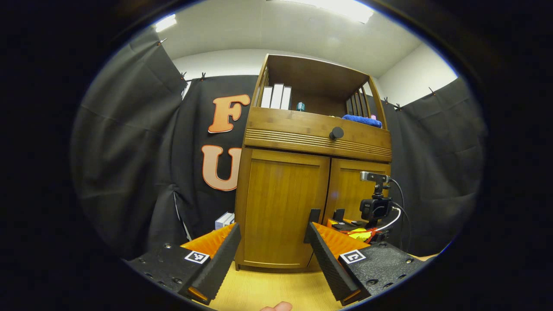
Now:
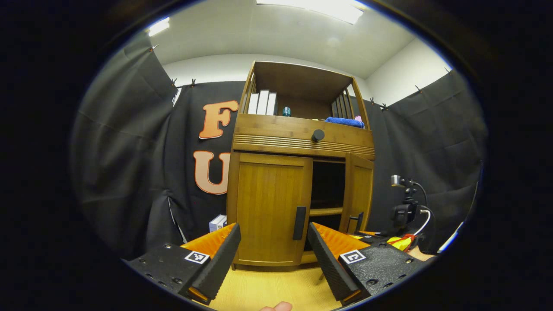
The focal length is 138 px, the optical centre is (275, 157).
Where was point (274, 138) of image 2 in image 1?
[290, 134]
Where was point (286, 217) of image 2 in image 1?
[298, 218]
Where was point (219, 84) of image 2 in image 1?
[230, 78]
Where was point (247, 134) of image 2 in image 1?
[260, 129]
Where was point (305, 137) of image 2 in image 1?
[322, 134]
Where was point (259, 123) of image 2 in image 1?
[273, 118]
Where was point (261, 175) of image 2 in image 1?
[273, 173]
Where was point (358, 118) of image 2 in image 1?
[374, 117]
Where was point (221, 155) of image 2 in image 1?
[230, 150]
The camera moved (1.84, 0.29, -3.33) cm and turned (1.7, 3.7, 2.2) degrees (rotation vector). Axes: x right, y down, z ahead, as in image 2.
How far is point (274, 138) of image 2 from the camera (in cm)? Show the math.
Same point in image 1: (290, 134)
Lens distortion: small
Without the rotation = (290, 134) rotated by (-1.7, -3.7, -2.2) degrees = (280, 138)
Shift in x = 280 - 274 = 6 px, too small to triangulate
Depth ≈ 47.1 cm
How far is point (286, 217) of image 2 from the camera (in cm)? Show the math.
Same point in image 1: (298, 218)
Lens distortion: too large to triangulate
Depth ≈ 44.0 cm
